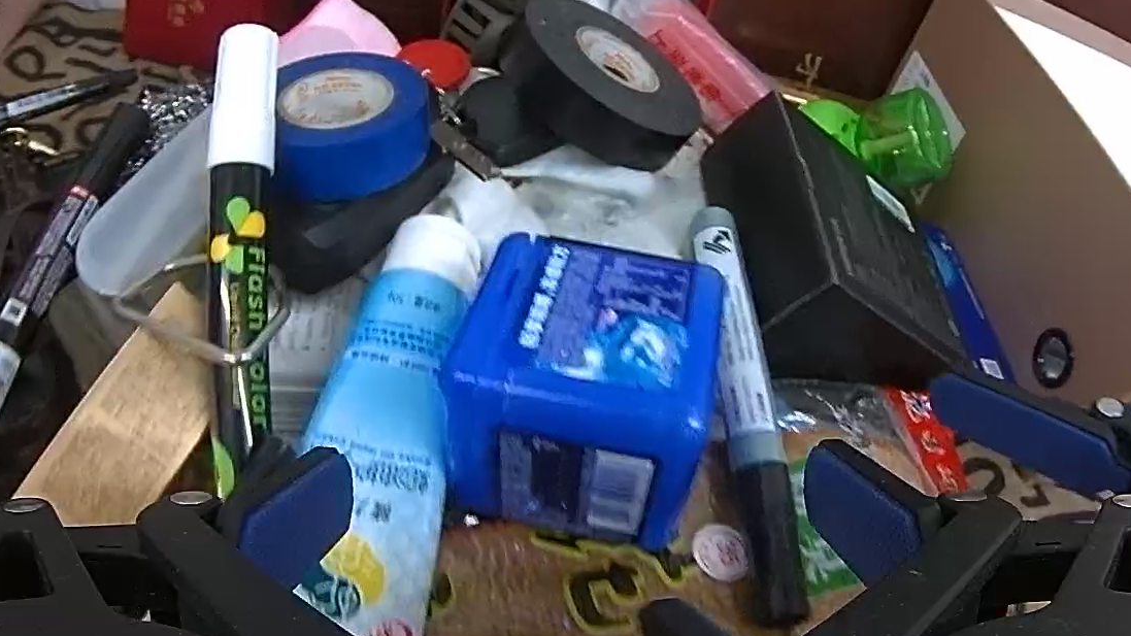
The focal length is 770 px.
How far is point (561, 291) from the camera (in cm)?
17.2
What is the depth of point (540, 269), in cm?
17.6
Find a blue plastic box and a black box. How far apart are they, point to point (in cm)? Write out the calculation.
Blue plastic box: at (581, 362), depth ≈ 15.7 cm
Black box: at (845, 288), depth ≈ 22.2 cm
Difference across the image ≈ 8.0 cm
Depth difference = 22.2 - 15.7 = 6.5 cm
Straight-line distance = √(difference across the image² + depth difference²) = √(8.0² + 6.5²) = 10.3 cm
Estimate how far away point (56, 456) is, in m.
0.150
